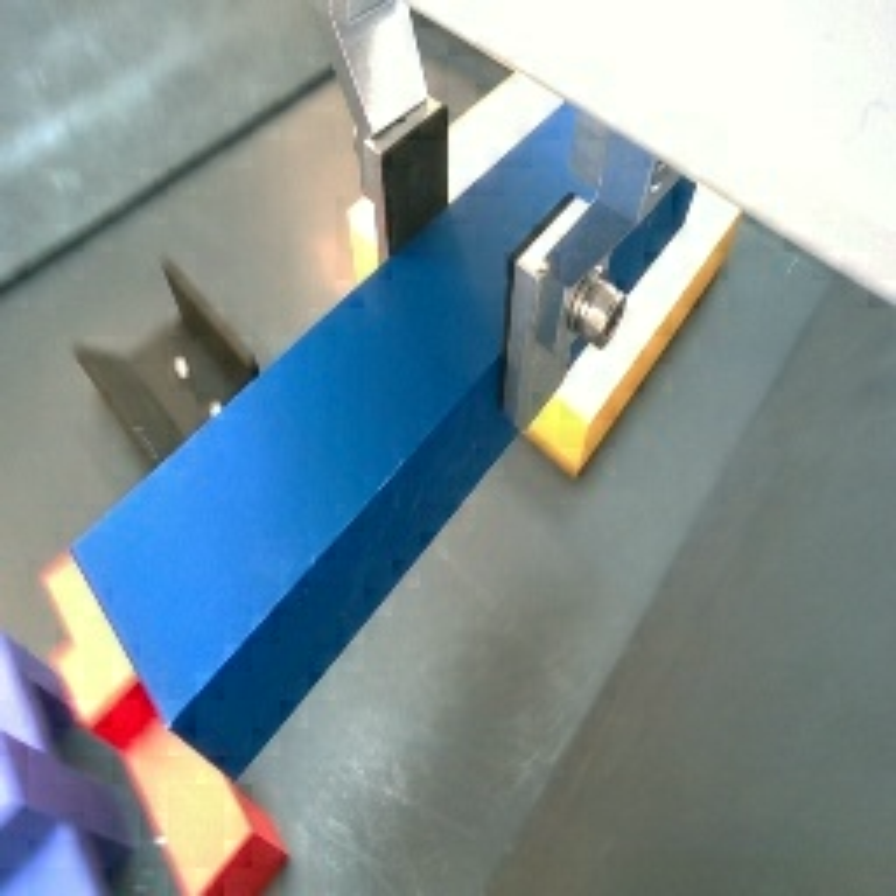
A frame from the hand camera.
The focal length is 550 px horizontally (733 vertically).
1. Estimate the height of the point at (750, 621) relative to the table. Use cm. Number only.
6
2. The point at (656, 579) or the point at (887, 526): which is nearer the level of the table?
point at (656, 579)
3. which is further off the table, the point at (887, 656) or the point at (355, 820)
point at (887, 656)
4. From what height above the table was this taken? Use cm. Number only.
33
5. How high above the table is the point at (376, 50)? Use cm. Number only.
27
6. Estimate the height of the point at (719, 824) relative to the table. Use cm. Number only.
8
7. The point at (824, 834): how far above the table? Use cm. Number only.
10
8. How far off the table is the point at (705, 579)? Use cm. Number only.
3
